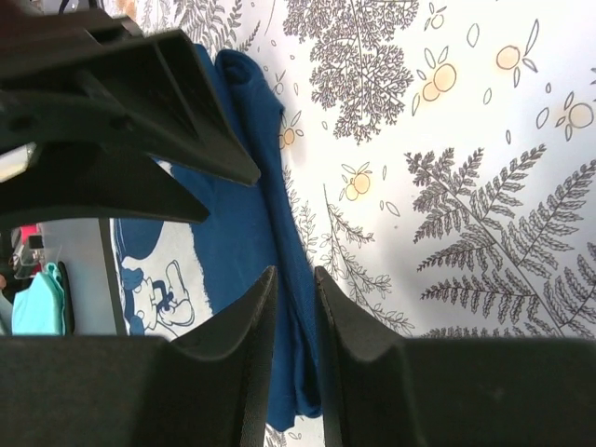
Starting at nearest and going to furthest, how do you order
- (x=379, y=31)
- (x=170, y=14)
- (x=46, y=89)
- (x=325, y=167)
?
(x=46, y=89), (x=379, y=31), (x=325, y=167), (x=170, y=14)

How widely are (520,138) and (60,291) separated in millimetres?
697

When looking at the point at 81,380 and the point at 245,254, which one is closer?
the point at 81,380

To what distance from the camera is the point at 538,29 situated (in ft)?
0.421

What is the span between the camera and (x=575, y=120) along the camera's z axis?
0.122 m

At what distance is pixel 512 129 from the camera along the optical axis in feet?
0.446

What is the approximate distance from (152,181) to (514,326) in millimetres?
192

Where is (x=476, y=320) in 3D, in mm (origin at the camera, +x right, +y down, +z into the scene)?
(73, 38, 149)

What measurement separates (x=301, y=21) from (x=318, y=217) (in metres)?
0.113

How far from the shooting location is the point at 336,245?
7.82 inches

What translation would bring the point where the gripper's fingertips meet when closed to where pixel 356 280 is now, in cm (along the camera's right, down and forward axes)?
(3.1, 0.9, 4.2)

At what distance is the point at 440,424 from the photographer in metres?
0.029

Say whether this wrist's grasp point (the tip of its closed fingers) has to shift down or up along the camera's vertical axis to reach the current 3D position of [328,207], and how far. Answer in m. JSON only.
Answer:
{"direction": "up", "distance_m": 0.030}

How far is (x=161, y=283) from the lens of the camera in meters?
0.280

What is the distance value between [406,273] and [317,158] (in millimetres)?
80

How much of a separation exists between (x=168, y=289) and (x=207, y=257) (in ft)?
0.166

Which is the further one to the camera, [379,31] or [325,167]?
[325,167]

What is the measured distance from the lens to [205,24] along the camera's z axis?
0.280 m

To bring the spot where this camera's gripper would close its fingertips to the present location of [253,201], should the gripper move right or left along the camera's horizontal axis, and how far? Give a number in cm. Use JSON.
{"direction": "left", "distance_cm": 2.5}

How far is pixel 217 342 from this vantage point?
0.248ft

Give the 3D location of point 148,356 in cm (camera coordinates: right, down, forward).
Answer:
(-1.4, 1.2, 3.5)

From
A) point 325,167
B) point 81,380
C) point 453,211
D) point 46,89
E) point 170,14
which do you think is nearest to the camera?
point 81,380

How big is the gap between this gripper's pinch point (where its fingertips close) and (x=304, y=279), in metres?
0.063

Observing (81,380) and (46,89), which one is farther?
(46,89)

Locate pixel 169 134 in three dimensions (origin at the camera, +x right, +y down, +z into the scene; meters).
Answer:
(-0.055, -0.039, 0.155)

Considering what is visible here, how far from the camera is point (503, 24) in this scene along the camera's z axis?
13.6cm

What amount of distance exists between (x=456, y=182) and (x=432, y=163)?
0.014 metres
